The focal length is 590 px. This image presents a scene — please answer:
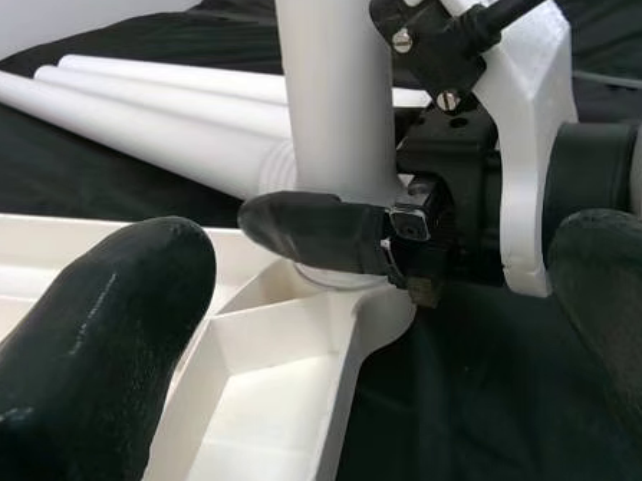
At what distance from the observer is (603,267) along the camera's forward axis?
8.4 cm

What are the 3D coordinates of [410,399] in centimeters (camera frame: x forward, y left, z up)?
(20.4, -3.1, -5.6)

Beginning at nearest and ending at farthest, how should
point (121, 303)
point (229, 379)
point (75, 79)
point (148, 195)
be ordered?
point (121, 303), point (229, 379), point (148, 195), point (75, 79)

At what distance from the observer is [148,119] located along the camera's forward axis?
0.359 m

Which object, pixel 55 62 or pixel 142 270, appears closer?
pixel 142 270

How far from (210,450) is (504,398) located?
101 millimetres

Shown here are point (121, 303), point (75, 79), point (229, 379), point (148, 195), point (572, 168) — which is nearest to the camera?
point (121, 303)

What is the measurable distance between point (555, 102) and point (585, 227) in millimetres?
84

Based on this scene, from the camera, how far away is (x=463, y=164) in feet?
0.552

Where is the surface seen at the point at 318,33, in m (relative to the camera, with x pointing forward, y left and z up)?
(0.172, 0.001, 0.064)

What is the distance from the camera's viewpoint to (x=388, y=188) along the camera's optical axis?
0.198m

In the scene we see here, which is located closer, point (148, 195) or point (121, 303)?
point (121, 303)

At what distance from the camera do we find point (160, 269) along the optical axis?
8.1cm

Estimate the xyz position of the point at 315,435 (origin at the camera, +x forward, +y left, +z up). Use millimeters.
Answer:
(187, 2, -62)

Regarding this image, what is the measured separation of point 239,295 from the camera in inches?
8.28

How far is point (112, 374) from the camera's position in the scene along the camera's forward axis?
67mm

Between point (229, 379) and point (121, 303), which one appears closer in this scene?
point (121, 303)

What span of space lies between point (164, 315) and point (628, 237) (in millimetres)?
67

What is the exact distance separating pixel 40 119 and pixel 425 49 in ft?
1.265

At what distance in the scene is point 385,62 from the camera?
179 millimetres

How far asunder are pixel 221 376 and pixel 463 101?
0.124 m

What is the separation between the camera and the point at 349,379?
199 mm

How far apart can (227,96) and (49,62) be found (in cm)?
23.8
